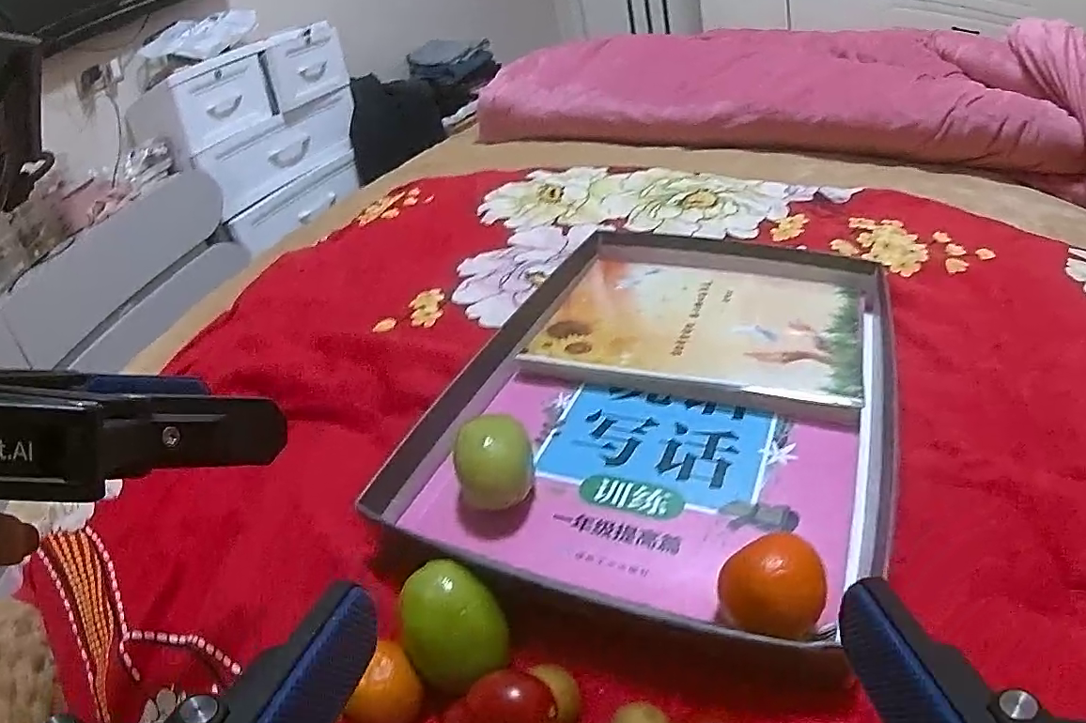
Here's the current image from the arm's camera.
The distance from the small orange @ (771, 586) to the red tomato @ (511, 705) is 9.6 cm.
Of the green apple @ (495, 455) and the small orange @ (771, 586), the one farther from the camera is the green apple.
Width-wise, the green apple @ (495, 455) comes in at 3.7 cm.
